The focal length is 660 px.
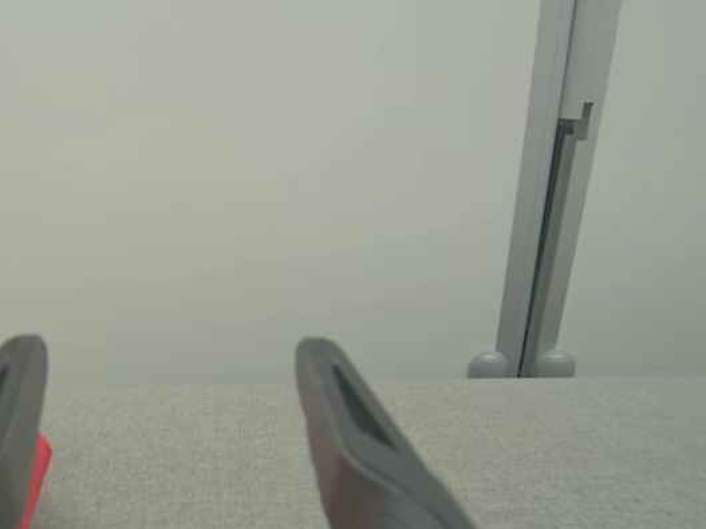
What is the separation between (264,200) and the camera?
2.228 ft

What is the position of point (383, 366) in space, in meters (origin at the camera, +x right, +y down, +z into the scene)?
(0.033, 0.115, 0.763)

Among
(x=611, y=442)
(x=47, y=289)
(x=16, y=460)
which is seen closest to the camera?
(x=16, y=460)

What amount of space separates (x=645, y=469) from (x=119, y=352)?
0.537 meters

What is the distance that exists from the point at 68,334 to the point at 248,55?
35.9cm

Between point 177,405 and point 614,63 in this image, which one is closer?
point 177,405

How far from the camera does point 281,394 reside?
0.441 metres

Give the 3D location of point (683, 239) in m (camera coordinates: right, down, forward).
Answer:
(0.325, -0.023, 0.756)

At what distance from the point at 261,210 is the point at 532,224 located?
0.275 meters

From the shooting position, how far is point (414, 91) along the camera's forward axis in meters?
0.666

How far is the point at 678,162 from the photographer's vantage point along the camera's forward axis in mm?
727

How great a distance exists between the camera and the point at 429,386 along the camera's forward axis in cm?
46.3

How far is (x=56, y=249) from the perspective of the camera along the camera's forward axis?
0.664 meters

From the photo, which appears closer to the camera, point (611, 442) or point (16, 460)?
point (16, 460)

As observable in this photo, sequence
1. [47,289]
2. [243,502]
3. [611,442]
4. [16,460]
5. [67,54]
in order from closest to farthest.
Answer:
[16,460] → [243,502] → [611,442] → [67,54] → [47,289]

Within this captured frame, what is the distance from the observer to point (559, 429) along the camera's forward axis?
40.2 centimetres

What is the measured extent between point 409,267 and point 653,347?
0.285 meters

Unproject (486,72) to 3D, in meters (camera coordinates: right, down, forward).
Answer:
(0.119, -0.178, 0.671)

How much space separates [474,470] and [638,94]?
477mm

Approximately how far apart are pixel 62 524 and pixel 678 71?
66.6 cm

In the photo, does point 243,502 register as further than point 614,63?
No

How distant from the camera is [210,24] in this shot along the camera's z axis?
2.023 ft

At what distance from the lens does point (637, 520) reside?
12.75 inches
